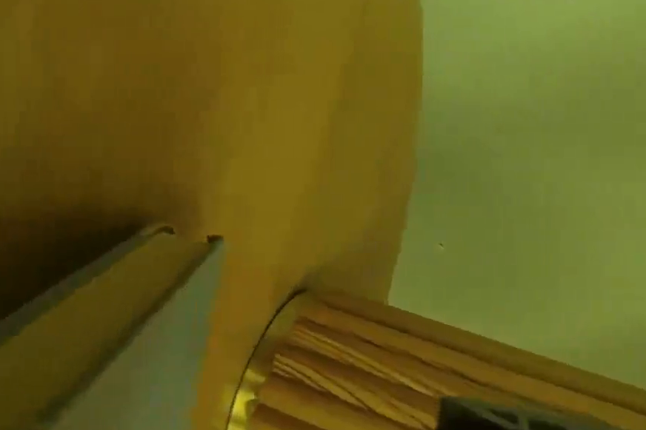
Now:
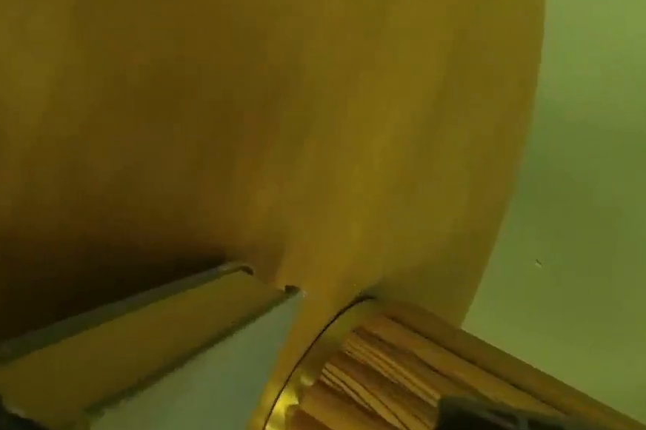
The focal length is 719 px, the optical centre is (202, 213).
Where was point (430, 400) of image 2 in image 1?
[384, 376]
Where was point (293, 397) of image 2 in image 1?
[250, 393]
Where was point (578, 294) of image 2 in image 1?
[482, 267]
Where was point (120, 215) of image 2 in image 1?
[85, 232]
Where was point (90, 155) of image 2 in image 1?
[54, 178]
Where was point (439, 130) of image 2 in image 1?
[345, 126]
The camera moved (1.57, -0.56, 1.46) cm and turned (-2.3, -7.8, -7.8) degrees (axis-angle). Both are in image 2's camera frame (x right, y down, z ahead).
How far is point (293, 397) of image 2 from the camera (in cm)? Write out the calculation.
In image 1: (250, 393)
Lens distortion: small
Without the rotation = (250, 393) rotated by (2.3, 7.8, 7.8) degrees = (325, 377)
Shift in x = 325 − 293 = 32 px
Pixels from centre = 325 − 202 = 123 px
Depth = (focal length × move right − pixels from centre × move ahead) ÷ shift = (719 × 1.57 − 123 × 1.46) ÷ 32 = (1128.83 − 179.58) ÷ 32 = 949.25 ÷ 32 = 29.7 cm
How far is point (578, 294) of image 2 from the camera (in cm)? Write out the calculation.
In image 1: (482, 267)
Lens distortion: too large to triangulate
Depth ≈ 76.0 cm
